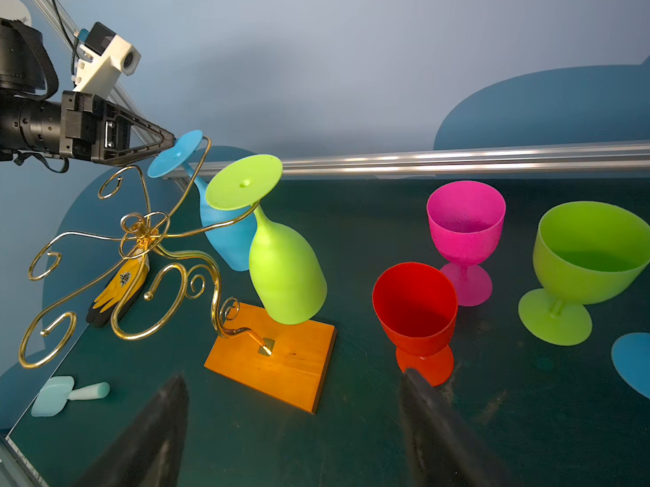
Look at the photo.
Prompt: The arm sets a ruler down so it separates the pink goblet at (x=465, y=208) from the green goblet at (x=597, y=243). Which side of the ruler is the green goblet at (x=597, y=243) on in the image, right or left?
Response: right

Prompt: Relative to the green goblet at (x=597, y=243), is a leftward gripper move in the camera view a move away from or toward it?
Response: away from

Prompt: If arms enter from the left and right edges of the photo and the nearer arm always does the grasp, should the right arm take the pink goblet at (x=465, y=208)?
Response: yes

